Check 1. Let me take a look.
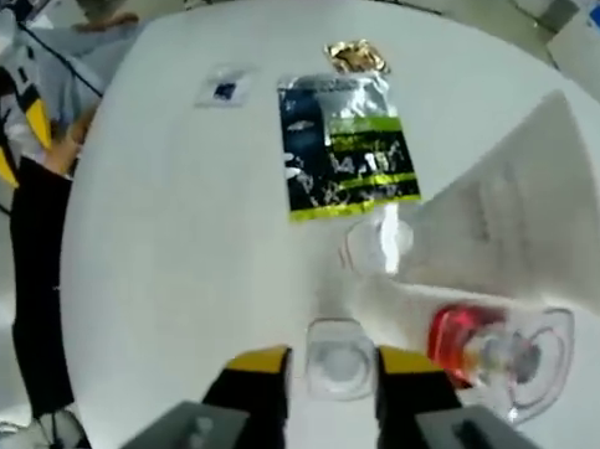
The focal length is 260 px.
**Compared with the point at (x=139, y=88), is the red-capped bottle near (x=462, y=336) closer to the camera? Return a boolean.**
true

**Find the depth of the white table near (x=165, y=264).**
approx. 22.0 centimeters

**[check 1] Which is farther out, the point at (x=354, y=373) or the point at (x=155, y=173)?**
the point at (x=155, y=173)

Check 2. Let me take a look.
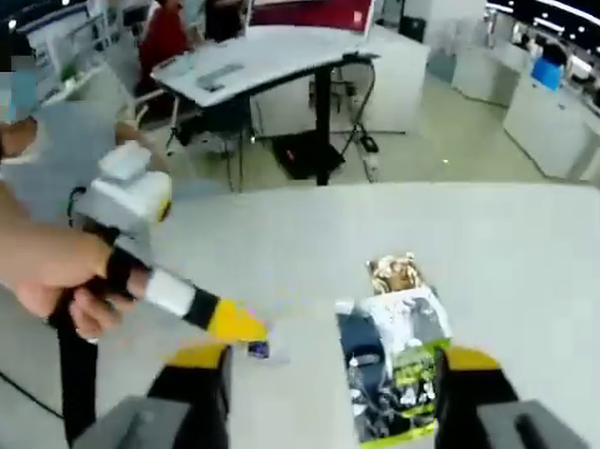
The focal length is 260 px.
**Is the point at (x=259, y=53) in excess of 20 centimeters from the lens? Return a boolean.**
true

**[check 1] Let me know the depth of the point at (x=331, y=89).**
approx. 24.7 centimeters

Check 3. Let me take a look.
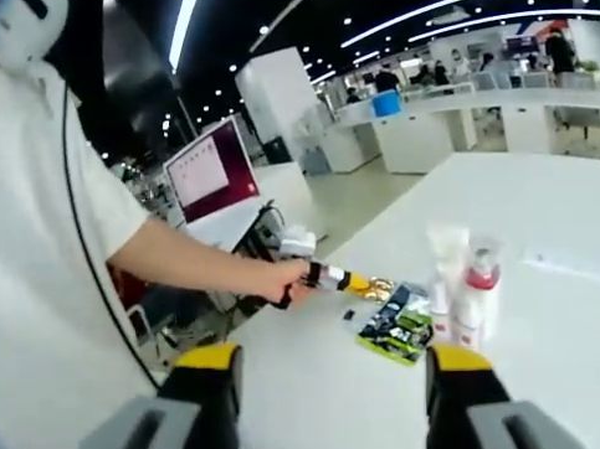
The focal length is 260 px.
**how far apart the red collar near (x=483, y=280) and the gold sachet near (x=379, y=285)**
approx. 26.3 centimeters

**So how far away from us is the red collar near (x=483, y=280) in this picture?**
approx. 24.3 centimeters

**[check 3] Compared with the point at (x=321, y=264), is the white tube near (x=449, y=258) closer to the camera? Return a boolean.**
true

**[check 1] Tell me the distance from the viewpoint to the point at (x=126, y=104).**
approx. 26.5 centimeters

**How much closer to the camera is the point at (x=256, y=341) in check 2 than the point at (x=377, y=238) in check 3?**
45.2 centimeters

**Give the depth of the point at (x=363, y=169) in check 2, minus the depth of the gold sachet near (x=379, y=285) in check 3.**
113.7 centimeters

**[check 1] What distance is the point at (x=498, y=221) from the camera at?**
approx. 6.5 centimeters

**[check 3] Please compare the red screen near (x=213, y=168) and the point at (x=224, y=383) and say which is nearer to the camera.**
the point at (x=224, y=383)

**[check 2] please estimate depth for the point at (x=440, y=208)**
approx. 35.1 centimeters

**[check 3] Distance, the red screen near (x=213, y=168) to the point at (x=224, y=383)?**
approx. 72.9 centimeters

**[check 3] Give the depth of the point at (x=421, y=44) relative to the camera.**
approx. 436.1 centimeters

